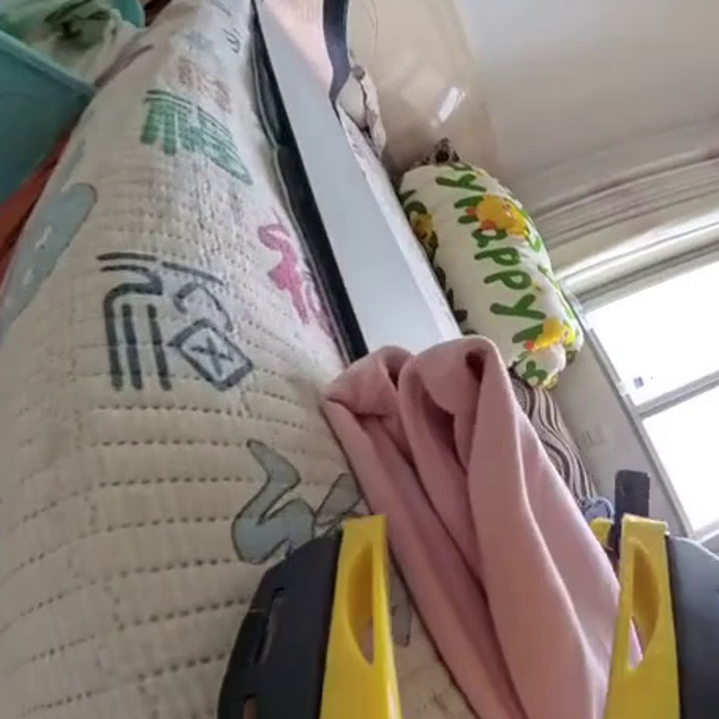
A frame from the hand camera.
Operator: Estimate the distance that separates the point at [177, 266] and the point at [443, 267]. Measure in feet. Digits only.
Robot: 6.3
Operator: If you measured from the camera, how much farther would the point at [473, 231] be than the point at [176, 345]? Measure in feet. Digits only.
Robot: 5.9
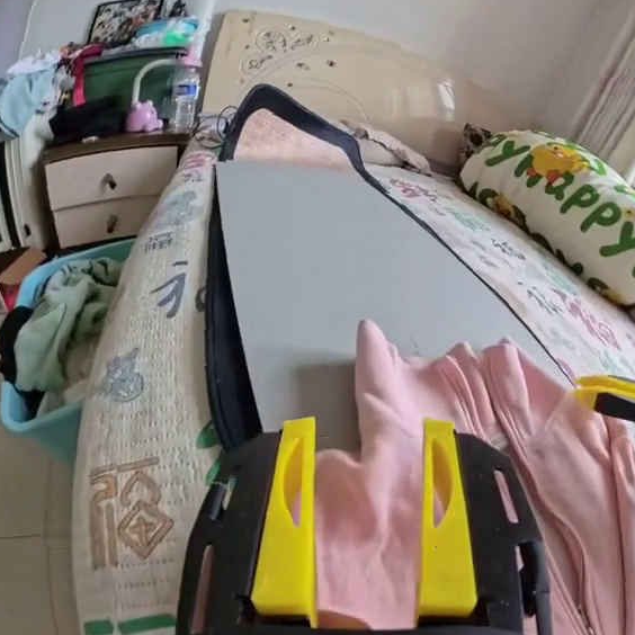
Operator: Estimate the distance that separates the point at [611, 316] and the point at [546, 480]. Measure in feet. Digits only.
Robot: 3.5
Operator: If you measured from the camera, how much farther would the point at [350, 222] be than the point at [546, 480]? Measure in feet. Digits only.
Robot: 1.5
